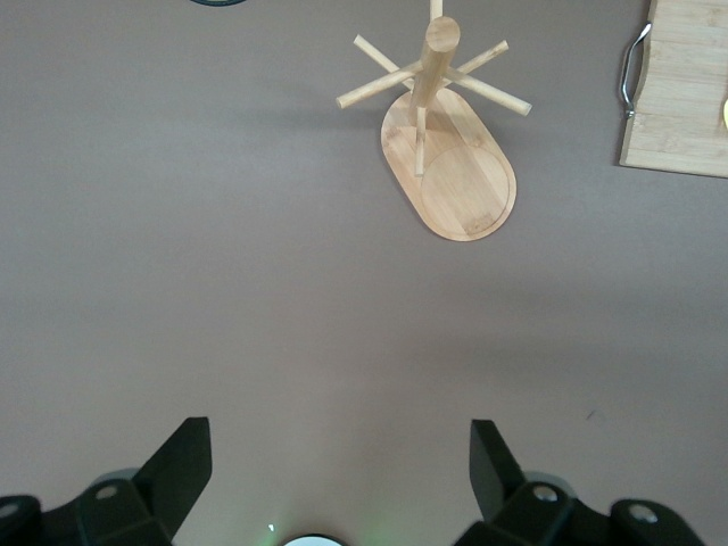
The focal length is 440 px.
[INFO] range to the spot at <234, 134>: 605 mm
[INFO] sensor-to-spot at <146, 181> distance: 618 mm
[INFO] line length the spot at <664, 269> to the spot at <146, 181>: 739 mm
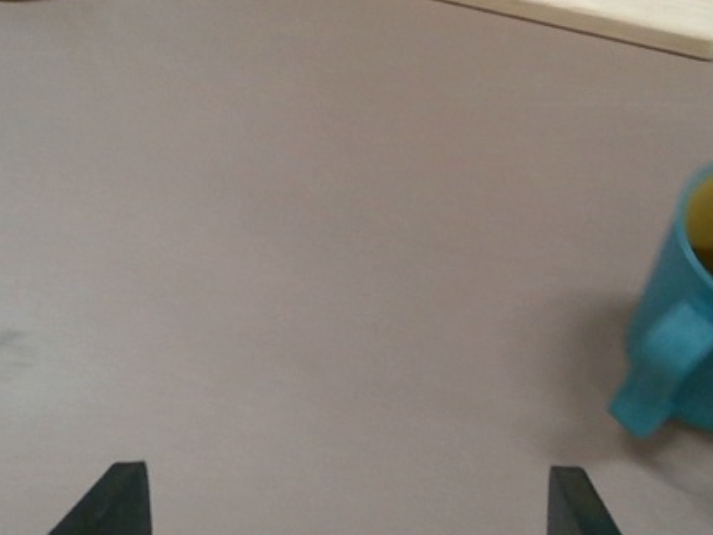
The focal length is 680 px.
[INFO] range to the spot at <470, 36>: 470 mm
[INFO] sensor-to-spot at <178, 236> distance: 379 mm
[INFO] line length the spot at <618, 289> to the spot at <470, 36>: 223 mm
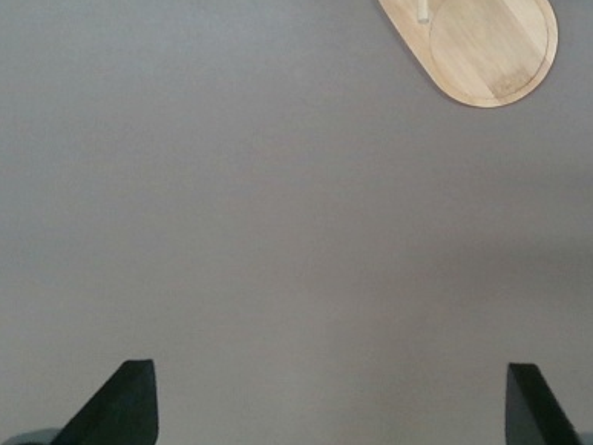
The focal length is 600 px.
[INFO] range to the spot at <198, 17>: 616 mm
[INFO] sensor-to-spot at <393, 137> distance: 613 mm
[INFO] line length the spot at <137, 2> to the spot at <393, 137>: 301 mm
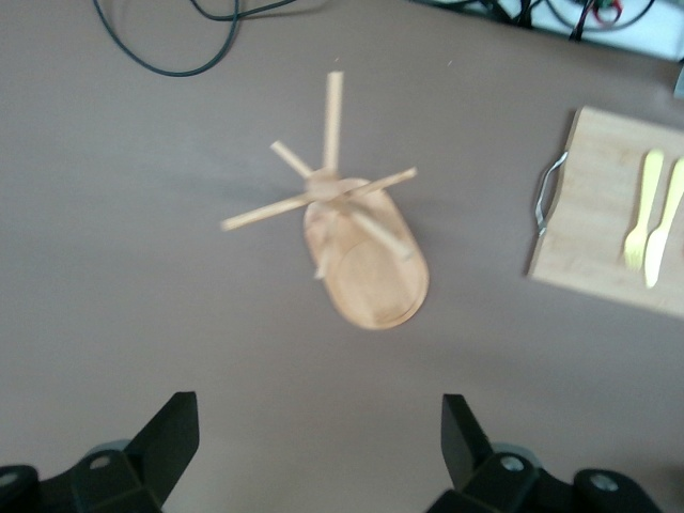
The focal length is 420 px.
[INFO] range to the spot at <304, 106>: 575 mm
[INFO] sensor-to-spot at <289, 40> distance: 569 mm
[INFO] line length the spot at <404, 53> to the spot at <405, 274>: 304 mm
